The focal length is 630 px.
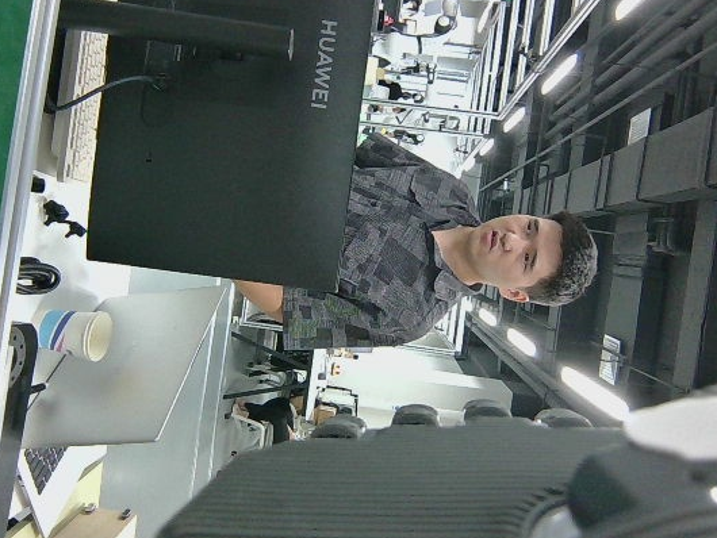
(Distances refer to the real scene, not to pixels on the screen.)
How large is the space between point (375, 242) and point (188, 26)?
543 millimetres

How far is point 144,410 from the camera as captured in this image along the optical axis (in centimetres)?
84.9

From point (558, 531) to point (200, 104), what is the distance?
29.72 inches

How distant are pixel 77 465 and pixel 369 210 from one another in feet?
2.15

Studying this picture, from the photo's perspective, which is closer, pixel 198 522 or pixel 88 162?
pixel 198 522

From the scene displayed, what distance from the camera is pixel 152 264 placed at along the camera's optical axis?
791 millimetres

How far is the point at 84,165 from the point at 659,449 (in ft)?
2.88

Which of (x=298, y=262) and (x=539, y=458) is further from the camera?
(x=298, y=262)

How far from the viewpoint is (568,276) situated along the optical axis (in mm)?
1079

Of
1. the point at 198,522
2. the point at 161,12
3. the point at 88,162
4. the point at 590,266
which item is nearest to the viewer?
the point at 198,522

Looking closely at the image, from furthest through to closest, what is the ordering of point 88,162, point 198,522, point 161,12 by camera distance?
point 88,162
point 161,12
point 198,522

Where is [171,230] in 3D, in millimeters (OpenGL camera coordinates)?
(-232, 48, -778)

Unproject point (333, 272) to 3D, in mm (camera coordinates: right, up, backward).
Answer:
(-31, -4, -772)

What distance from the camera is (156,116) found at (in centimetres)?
76.6

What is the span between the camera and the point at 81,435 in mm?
858

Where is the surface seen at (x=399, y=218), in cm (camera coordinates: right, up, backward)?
(7.6, 9.3, -115.2)

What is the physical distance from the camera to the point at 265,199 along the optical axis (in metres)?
0.76

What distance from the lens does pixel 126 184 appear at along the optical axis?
0.78m

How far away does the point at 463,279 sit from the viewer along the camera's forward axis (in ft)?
3.79

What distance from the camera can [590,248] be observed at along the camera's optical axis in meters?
1.07

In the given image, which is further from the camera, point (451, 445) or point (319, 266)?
point (319, 266)

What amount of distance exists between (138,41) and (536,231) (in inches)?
27.37

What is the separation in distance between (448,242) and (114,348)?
59.0cm
